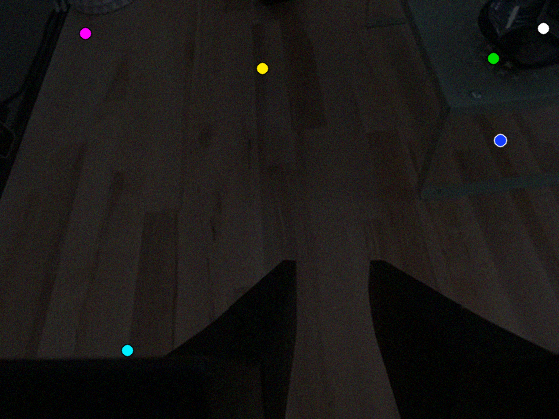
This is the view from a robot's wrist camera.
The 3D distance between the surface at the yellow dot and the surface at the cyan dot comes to 38.7 centimeters.
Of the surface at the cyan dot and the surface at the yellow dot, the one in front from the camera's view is the surface at the cyan dot.
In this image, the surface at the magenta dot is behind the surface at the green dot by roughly 32.2 centimeters.
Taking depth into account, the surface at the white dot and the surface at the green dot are 3.8 centimeters apart.
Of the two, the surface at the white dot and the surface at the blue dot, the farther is the surface at the blue dot.
